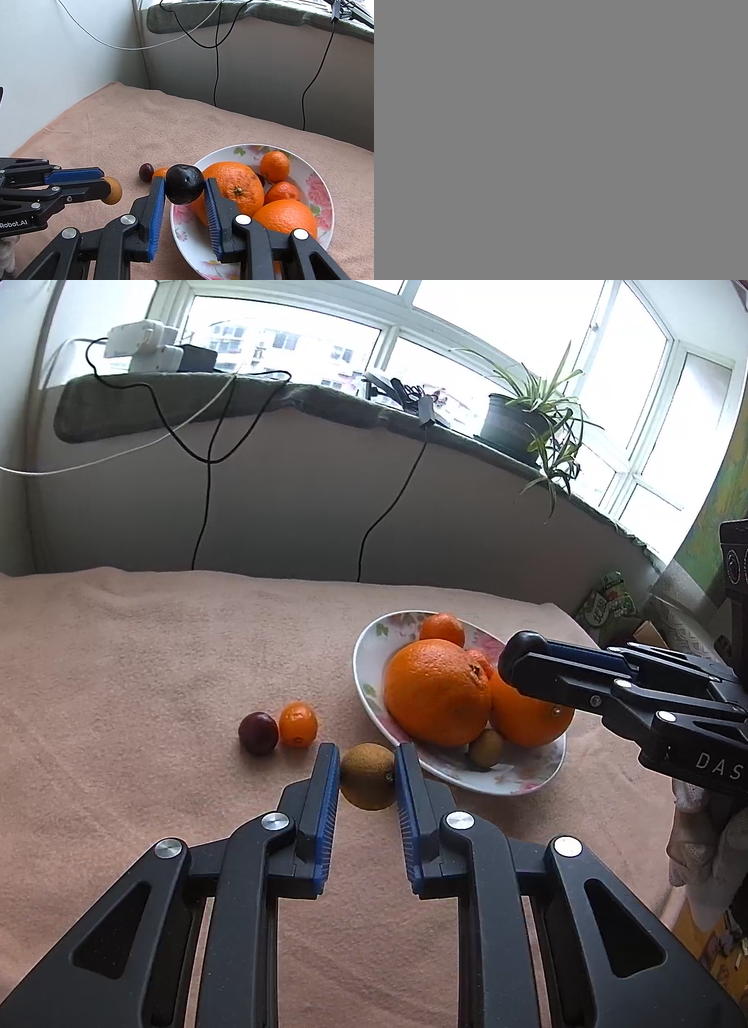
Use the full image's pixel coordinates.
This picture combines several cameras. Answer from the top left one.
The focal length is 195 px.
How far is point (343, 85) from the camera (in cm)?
29.7
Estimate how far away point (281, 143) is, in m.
0.273
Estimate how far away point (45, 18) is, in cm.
29.2
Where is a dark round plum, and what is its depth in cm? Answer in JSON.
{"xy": [184, 187], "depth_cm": 11.1}
